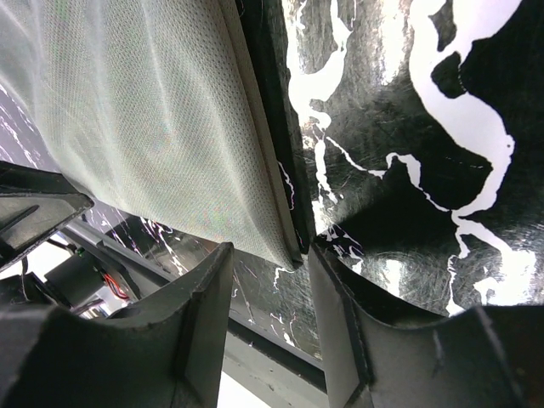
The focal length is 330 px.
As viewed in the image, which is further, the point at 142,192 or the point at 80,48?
the point at 142,192

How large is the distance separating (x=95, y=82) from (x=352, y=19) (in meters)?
0.130

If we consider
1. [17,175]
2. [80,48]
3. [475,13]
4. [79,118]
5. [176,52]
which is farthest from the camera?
[17,175]

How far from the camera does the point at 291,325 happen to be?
0.214 metres

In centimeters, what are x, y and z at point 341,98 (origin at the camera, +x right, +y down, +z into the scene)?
(1.9, -3.2, 9.8)

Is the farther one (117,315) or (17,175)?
(17,175)

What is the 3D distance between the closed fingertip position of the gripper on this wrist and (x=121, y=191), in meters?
0.119

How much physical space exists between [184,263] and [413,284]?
19.4 centimetres

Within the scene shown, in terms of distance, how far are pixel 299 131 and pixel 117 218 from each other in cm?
26.1

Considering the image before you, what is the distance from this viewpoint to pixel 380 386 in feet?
0.204

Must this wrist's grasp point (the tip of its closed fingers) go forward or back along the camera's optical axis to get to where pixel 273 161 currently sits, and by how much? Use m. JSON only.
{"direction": "back", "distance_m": 0.018}

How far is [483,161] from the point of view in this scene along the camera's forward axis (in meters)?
0.084

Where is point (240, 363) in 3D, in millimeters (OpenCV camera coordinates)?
(-35, 156, 333)

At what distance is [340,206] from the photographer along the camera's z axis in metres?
0.124

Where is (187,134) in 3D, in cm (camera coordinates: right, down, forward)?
(-3.6, -3.0, 13.8)

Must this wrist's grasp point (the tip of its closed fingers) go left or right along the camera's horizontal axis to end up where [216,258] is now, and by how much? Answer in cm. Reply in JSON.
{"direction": "left", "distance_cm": 2.0}

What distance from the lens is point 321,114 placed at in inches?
4.18

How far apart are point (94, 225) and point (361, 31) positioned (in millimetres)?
401

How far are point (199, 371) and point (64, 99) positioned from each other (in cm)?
17.5

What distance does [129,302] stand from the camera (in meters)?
0.518

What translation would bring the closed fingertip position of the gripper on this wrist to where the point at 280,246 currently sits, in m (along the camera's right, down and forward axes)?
(0.004, -0.002, 0.004)

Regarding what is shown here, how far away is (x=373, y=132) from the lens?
0.098 meters

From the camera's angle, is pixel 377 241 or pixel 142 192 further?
pixel 142 192

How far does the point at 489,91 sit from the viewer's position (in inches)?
2.93

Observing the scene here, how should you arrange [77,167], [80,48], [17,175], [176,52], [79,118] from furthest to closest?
[17,175] → [77,167] → [79,118] → [80,48] → [176,52]

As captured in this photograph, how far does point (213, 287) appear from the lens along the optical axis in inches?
4.09

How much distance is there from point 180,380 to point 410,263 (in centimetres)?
8.6
